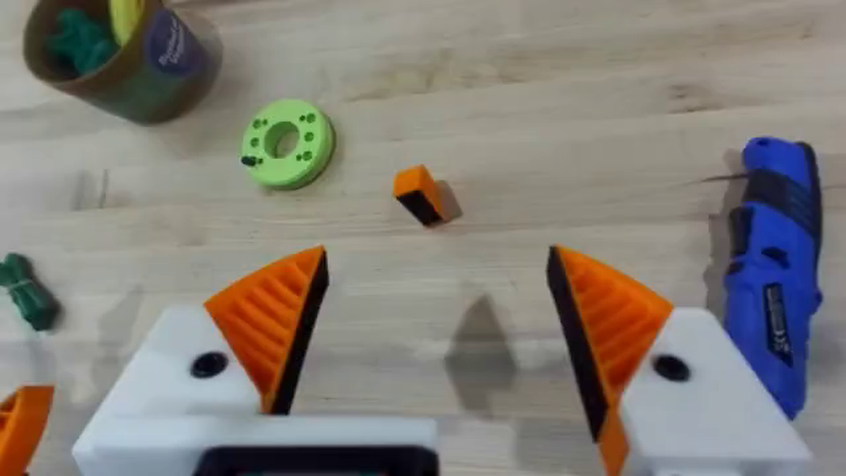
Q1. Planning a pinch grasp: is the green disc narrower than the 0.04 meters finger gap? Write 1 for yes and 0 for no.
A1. 0

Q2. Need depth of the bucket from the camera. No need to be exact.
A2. 0.47 meters

